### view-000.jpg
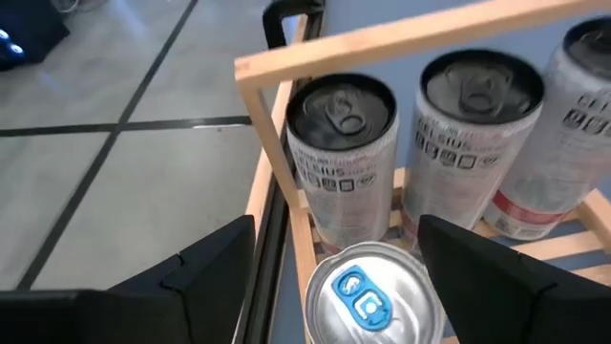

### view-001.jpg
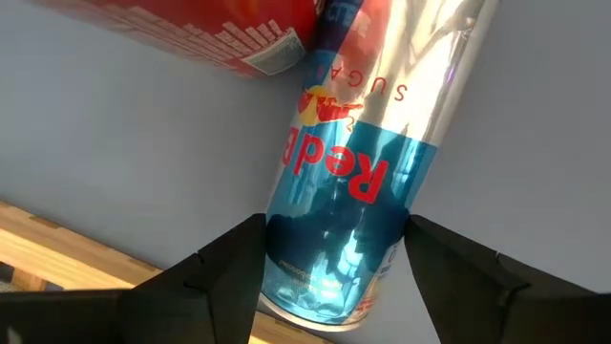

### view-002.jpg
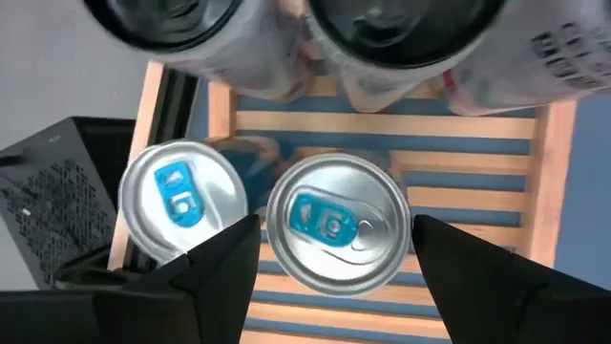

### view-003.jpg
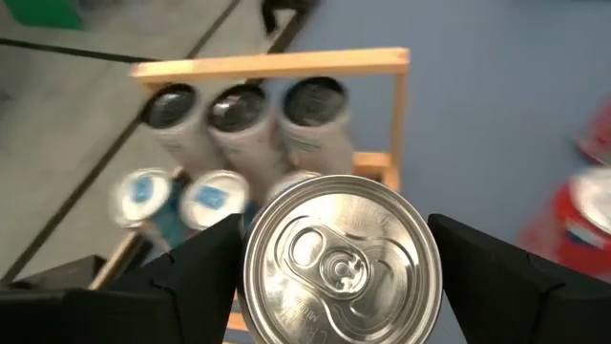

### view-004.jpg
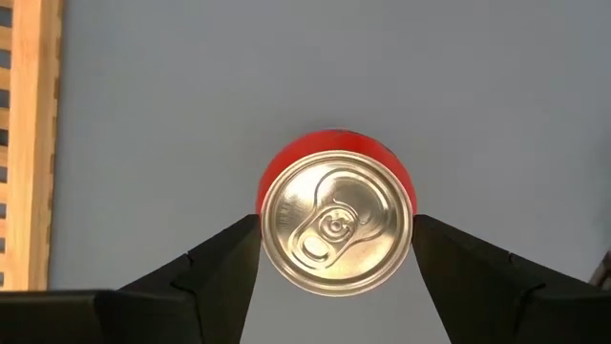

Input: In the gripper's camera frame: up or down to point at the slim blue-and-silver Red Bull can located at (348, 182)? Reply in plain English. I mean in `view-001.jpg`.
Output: In the camera picture, the vertical way to aim at the slim blue-and-silver Red Bull can located at (348, 182) is up.
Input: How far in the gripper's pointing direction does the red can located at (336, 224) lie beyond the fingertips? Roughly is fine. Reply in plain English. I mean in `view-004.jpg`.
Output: Looking down the gripper's axis, the fingertips are behind the red can located at (336, 224) by 1 cm.
